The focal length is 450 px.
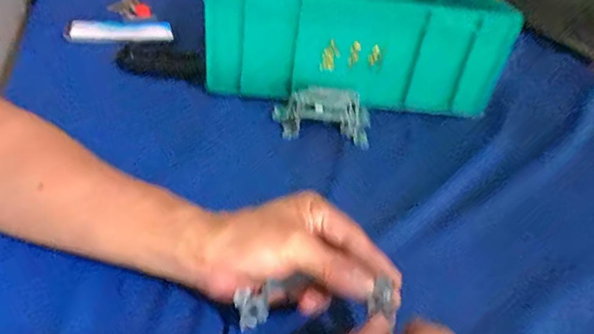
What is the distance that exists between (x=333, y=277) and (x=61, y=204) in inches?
8.28

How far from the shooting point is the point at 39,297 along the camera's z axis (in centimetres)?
32.7

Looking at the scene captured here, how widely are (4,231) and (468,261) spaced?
544 millimetres

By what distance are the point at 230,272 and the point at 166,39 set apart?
53.8 cm

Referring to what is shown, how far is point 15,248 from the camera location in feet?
1.16

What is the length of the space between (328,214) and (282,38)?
32.6cm

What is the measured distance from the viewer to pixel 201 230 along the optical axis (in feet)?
1.03

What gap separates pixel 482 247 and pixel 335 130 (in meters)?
0.26

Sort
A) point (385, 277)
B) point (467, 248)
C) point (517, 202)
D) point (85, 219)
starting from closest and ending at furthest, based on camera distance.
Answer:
1. point (385, 277)
2. point (85, 219)
3. point (517, 202)
4. point (467, 248)

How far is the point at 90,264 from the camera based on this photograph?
1.137ft

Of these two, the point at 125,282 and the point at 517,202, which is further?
the point at 517,202

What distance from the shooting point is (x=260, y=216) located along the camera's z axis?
307mm

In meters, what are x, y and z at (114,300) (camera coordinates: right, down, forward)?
(-0.134, 0.098, 0.330)

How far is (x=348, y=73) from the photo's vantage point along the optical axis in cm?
61.1

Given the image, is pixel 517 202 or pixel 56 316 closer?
pixel 56 316

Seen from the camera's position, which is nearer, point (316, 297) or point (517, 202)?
point (316, 297)

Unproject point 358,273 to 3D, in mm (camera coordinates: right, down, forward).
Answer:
(41, 70, 297)

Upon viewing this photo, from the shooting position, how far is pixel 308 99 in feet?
1.85

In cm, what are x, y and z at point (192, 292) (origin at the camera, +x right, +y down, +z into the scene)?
(-7.7, 9.2, 32.8)

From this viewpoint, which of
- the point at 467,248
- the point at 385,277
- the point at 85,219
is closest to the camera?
the point at 385,277

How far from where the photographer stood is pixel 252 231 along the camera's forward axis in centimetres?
30.2

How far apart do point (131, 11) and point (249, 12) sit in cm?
35.7

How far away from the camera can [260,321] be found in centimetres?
31.1
